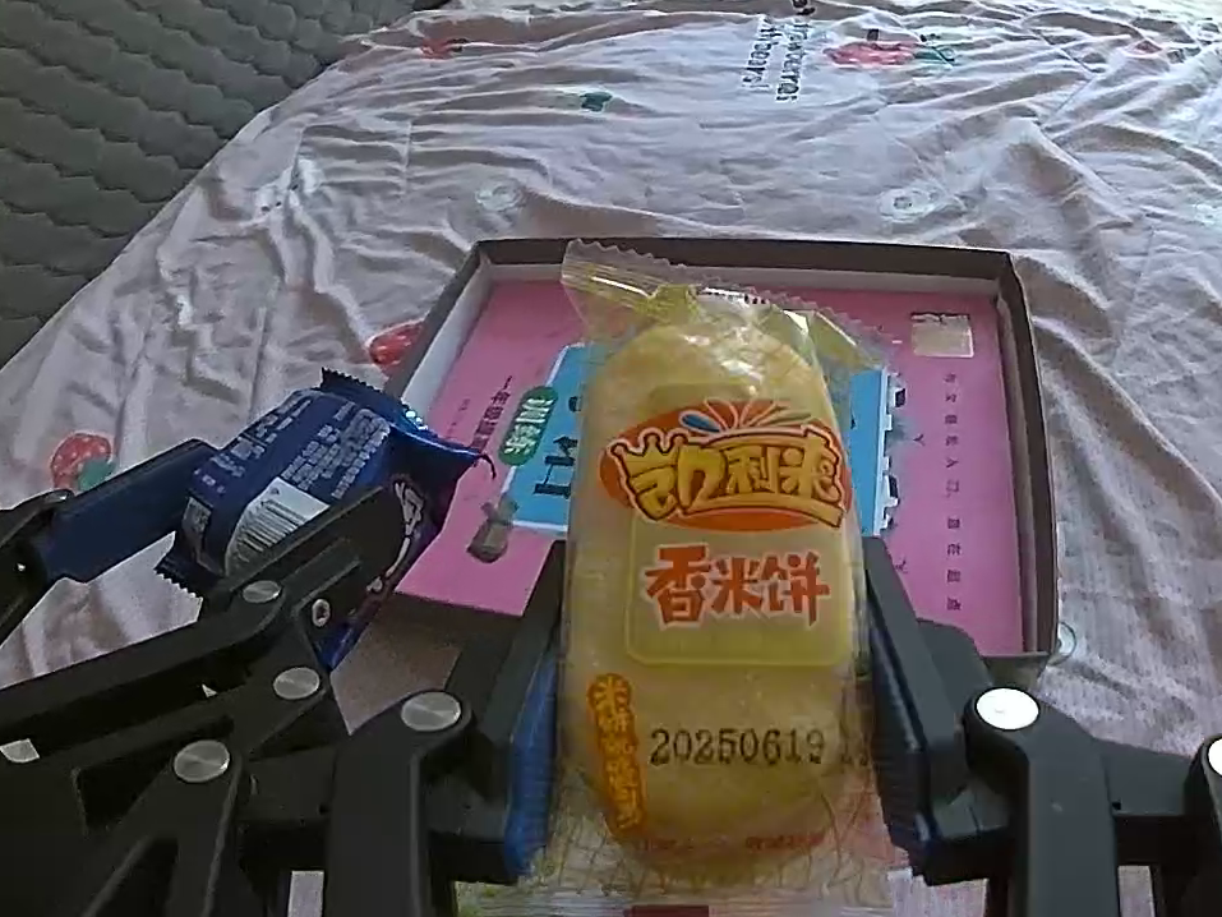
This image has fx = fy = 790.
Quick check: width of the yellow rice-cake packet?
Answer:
38 millimeters
